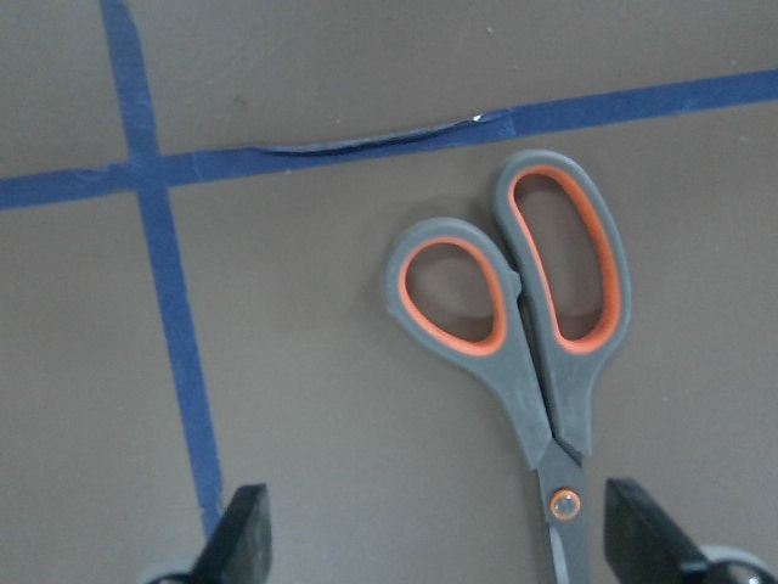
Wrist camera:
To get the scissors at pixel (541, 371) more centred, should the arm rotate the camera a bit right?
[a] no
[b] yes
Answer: b
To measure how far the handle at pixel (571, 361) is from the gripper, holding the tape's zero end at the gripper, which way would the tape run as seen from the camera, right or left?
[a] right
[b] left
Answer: a
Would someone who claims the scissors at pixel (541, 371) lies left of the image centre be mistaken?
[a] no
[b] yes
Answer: b
